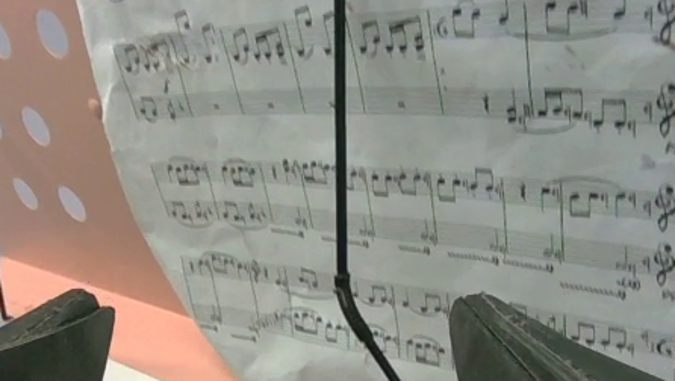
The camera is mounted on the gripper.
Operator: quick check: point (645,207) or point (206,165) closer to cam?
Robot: point (645,207)
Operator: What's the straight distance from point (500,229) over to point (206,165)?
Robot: roughly 104 mm
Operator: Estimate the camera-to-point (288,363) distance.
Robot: roughly 246 mm
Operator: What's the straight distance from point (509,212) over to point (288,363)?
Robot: roughly 112 mm
